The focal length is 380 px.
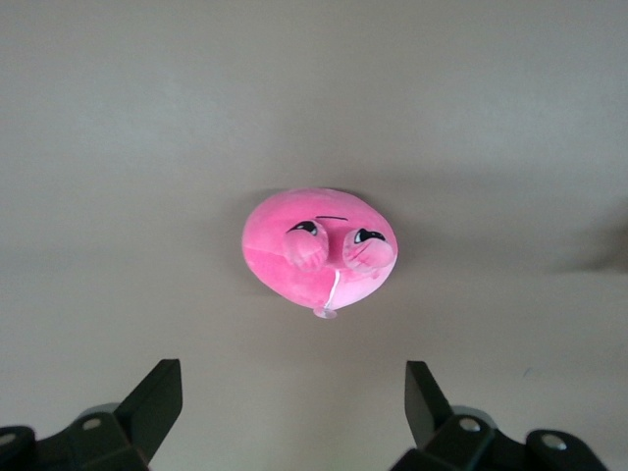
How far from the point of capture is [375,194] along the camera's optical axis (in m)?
0.539

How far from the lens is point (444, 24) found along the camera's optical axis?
0.489 meters

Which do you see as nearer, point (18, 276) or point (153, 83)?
point (153, 83)

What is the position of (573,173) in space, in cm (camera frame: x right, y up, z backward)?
(36.9, 9.6, -54.3)

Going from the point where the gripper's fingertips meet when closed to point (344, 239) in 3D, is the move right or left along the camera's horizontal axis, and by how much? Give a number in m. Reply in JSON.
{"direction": "right", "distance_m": 0.038}

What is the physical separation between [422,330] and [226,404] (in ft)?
1.100

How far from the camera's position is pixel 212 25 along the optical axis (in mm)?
478

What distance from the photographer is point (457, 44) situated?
495mm

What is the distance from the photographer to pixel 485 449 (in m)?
0.096

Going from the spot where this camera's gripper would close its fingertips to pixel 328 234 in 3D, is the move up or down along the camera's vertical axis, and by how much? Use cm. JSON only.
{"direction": "up", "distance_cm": 6.8}

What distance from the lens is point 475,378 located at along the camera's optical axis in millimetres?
617

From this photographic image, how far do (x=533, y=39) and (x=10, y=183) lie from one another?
729 millimetres

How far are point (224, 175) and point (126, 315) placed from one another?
260 mm

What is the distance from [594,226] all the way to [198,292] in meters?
0.597

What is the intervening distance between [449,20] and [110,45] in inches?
17.18

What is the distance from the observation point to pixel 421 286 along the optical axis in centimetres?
57.4

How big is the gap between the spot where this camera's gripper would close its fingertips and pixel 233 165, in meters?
0.406

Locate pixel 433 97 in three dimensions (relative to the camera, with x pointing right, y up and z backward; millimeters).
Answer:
(157, 192, -510)

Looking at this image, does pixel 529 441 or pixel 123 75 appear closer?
pixel 529 441

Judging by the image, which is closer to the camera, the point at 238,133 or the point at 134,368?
the point at 238,133

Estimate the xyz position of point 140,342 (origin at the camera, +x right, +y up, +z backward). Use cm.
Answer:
(-27.0, -15.8, -57.8)

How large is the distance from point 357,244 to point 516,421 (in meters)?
0.506

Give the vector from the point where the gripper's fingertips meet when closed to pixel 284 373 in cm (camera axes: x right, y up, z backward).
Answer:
(-4.2, -14.9, -43.6)

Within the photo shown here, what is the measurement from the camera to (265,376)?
601 millimetres

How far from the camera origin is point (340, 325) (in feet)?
1.917

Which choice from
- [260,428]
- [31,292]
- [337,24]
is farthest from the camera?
[260,428]

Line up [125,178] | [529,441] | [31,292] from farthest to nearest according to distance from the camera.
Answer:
1. [31,292]
2. [125,178]
3. [529,441]
